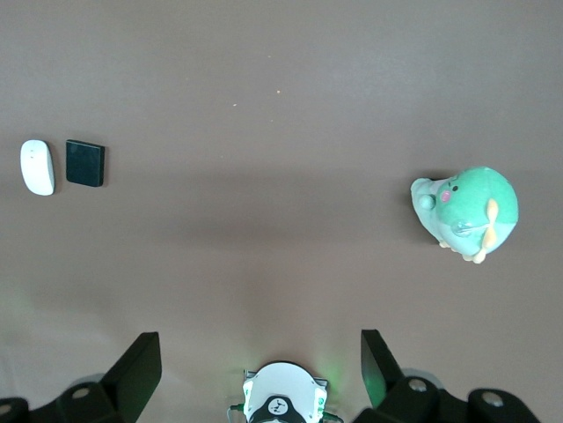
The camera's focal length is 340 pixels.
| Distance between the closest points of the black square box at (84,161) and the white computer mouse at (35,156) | 3.3 centimetres |
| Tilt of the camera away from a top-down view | 18° |
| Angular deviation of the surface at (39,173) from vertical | 80° |
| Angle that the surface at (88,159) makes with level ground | 0° |
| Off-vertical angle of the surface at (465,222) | 62° |
